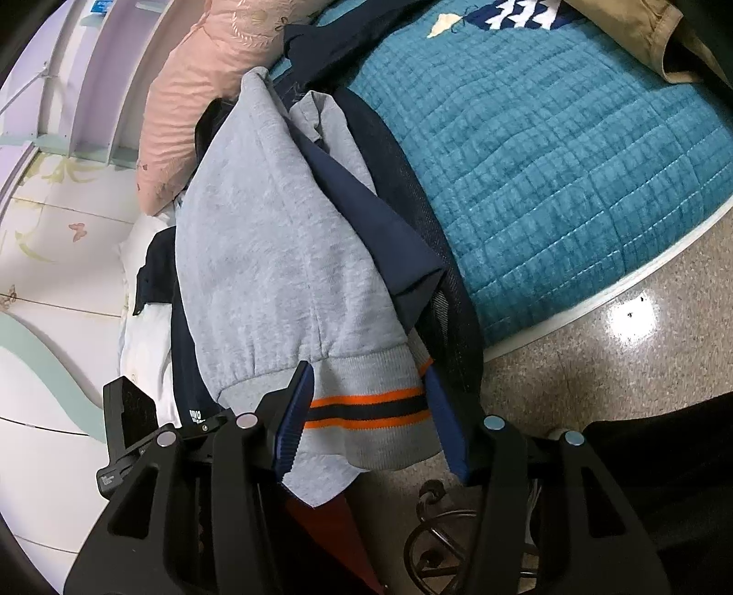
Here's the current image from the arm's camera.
Query: whats closer to the camera the spot at x=487, y=440 or the spot at x=383, y=461
Tell me briefly.
Result: Looks like the spot at x=487, y=440.
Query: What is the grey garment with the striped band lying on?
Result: Other dark clothes
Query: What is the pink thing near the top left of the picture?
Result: It looks like a pink pillow or cushion with some stitched decoration.
Query: Please tell me the depth of the floor near x=596, y=366 as seen from the camera. Report lengths in cm. Tell me briefly.
Result: Somewhere near 37.2 centimetres.
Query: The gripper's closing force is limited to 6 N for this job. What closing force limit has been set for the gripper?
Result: The closing force limit is 6 N.
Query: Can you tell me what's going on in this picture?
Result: A gripper with two dark fingers is reaching toward a pile of clothes, with a grey striped-hem garment on top, beside a bed with a teal quilted cover.
